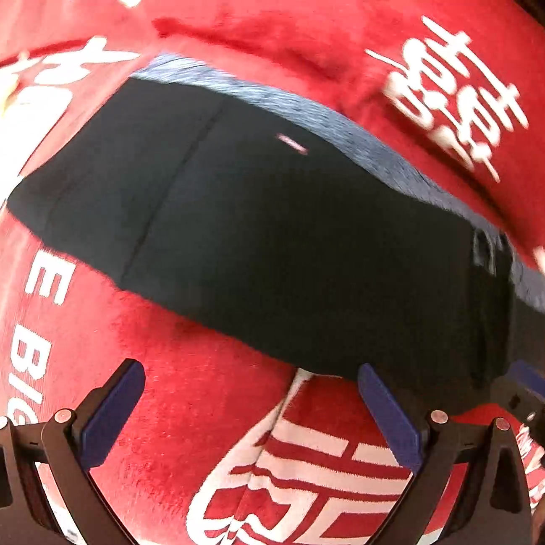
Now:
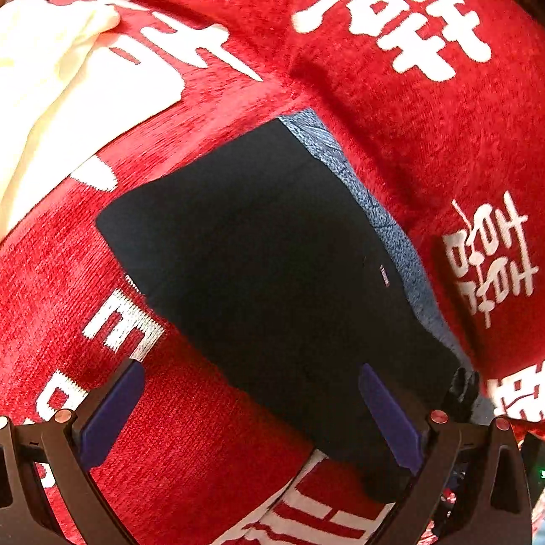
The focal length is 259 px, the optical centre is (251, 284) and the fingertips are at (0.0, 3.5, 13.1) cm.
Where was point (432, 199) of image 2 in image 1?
[338, 59]
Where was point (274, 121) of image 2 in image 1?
[129, 79]
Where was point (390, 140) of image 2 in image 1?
[260, 31]
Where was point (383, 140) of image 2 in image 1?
[257, 36]
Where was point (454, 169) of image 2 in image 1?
[337, 18]
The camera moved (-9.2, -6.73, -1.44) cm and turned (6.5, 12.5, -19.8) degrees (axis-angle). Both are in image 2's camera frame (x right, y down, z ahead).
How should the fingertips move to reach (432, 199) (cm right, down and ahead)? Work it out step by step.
Same point in image 1: (338, 59)
Lens distortion: noticeable, but triangulation still works here
With the camera's turn undone = (338, 59) rotated by (-6.5, -12.5, 19.8) degrees = (331, 145)
Shift in x = 331 − 432 = -101 px
Pixels from centre = 331 − 251 = 80 px
Depth = (focal length × move right − pixels from centre × move ahead) / shift = (259 × (-9.2) − 80 × (-1.44)) / (-101) = (-2382.8 − (-115.2)) / (-101) = -2267.6 / (-101) = 22.5 cm
Right of the camera ≈ 20.2 cm
Down from the camera ≈ -9.4 cm
Offset = (right, down, depth) − fingertips = (20.2, -9.4, 22.5) − (0.0, 3.5, 13.1) = (20.2, -12.9, 9.4) cm
Between the fingers? no
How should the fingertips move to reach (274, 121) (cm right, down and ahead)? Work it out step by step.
Same point in image 1: (129, 79)
Lens distortion: too large to triangulate
Estimated depth ≈ 16.6 cm
Right of the camera ≈ 1.7 cm
Down from the camera ≈ -12.3 cm
Offset = (right, down, depth) − fingertips = (1.7, -12.3, 16.6) − (0.0, 3.5, 13.1) = (1.7, -15.8, 3.5) cm
Between the fingers? no
